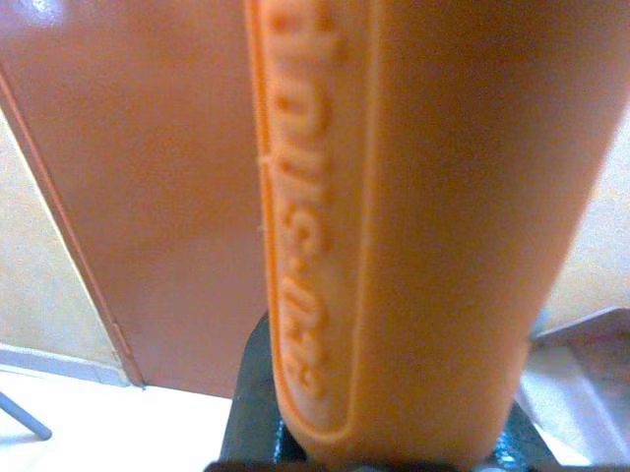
What's the z-distance of the orange grip at pixel (395, 226) from the camera?
I'd say 0.049 metres.
how much deeper in the frame is point (20, 182) than point (536, 259)
My estimate is 0.772 metres.
what depth is point (316, 454) at
0.061 metres, roughly.
Could you estimate how far point (134, 320) is from the camera?
Approximately 0.964 metres.
How far back from the lens is point (59, 298)?
Approximately 0.984 metres.
Less than 0.4 metres between the lens and point (68, 299)? True or false?
false
Can you measure the orange grip at pixel (395, 226) to point (316, 454)?
Just about 0.038 metres.
Looking at this photo, what's the depth of point (116, 351)?
The depth is 1.040 metres.
